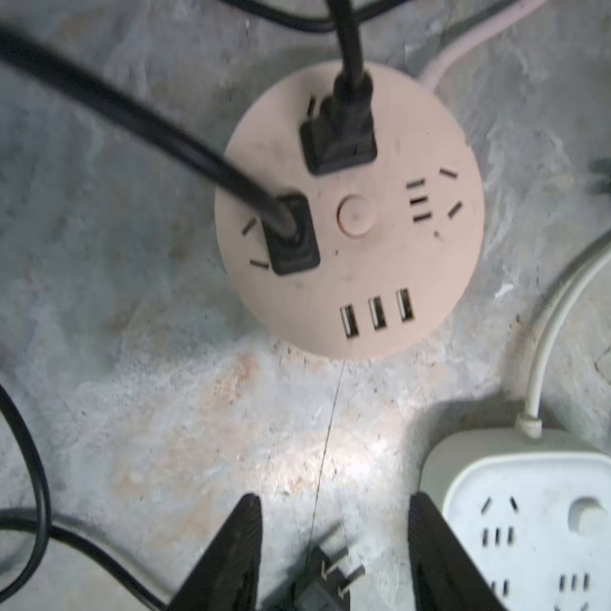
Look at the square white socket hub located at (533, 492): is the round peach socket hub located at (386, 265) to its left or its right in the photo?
left

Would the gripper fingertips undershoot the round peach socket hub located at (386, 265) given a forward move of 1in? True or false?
True

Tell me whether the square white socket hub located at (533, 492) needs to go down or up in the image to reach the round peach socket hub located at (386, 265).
up

